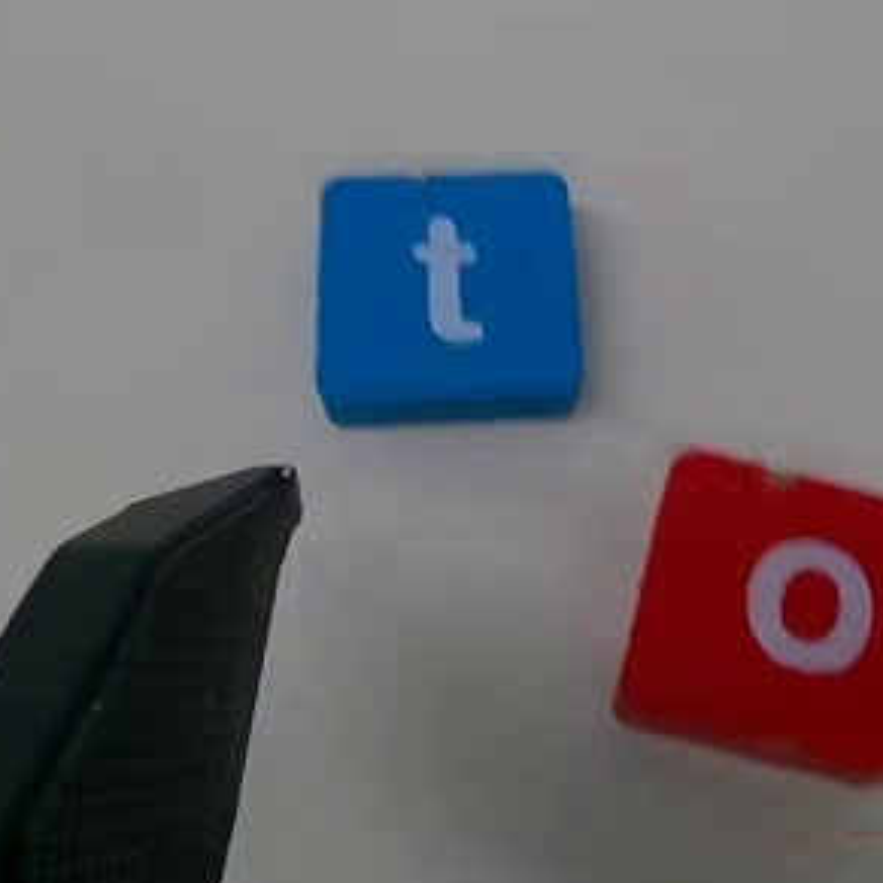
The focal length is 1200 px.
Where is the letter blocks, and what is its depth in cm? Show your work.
Location: (781, 611)
Edges: (755, 753), (822, 482)
Span in the image = √((822 − 755)² + (753 − 482)²) = 279 px
Physical span ≈ 3.1 cm
Depth = focal length × physical span ÷ span in the image = 1200 × 3.1 ÷ 279 = 13.3 cm
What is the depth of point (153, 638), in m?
0.07
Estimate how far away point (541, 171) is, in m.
0.17
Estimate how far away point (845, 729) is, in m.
0.12
